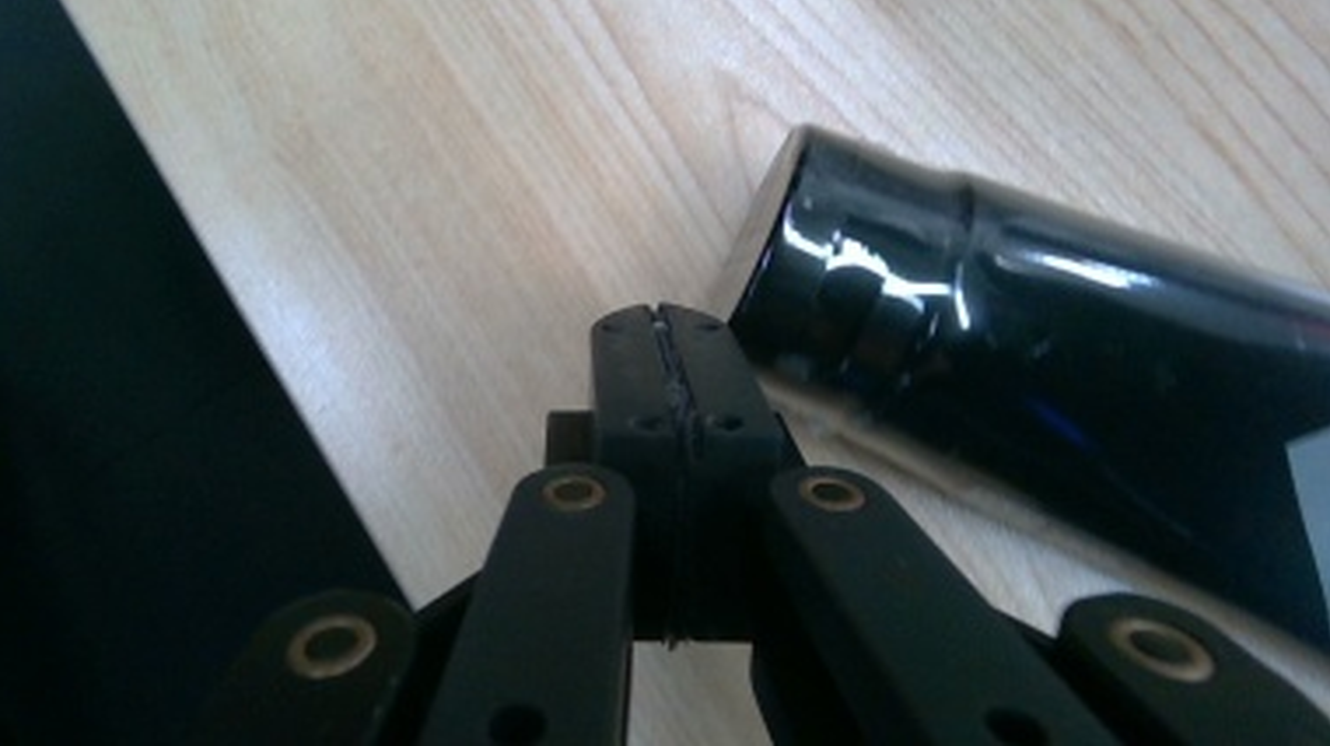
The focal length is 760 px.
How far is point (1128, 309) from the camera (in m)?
0.10
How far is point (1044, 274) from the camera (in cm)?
9.8
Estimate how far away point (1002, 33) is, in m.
0.13
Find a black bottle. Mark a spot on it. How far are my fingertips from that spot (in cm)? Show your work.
Where the fingertips would meet: pixel (650, 369), depth ≈ 11.2 cm
Black bottle: pixel (1100, 365), depth ≈ 9.7 cm
Ahead = object depth − fingertip depth = 9.7 − 11.2 = -1.5 cm
Right of the fingertips ≈ 5.7 cm
Down from the fingertips ≈ -0.1 cm
Total distance = √(ahead² + right² + down²) = √((-1.5)² + 5.7² + (-0.1)²) = 5.9 cm
